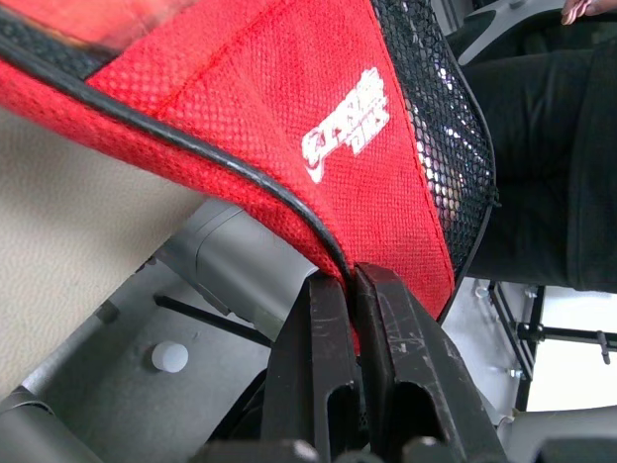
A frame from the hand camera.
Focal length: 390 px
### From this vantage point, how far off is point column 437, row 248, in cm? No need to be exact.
Point column 437, row 248 sits about 15cm away.

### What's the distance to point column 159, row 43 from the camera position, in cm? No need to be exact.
The camera is 7cm from point column 159, row 43.

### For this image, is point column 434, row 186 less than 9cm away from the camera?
nope

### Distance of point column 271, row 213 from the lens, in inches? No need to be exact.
It's 3in away.

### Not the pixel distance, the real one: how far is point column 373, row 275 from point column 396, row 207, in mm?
58mm

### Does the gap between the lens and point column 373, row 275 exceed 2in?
yep

